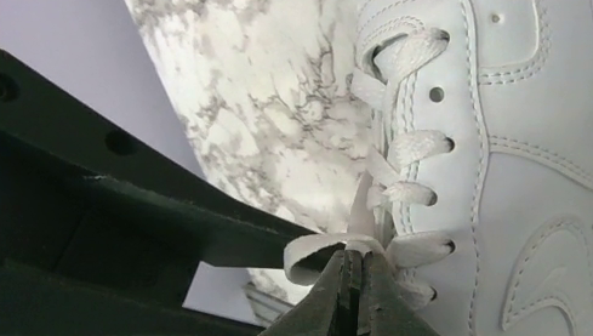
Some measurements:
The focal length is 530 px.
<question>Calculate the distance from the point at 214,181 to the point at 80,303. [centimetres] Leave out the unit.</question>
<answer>49.9</answer>
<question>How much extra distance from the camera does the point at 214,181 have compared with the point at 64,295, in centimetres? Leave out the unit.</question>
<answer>49.8</answer>
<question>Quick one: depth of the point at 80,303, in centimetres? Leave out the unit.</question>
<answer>15.0</answer>
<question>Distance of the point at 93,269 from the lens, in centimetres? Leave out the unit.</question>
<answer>18.4</answer>
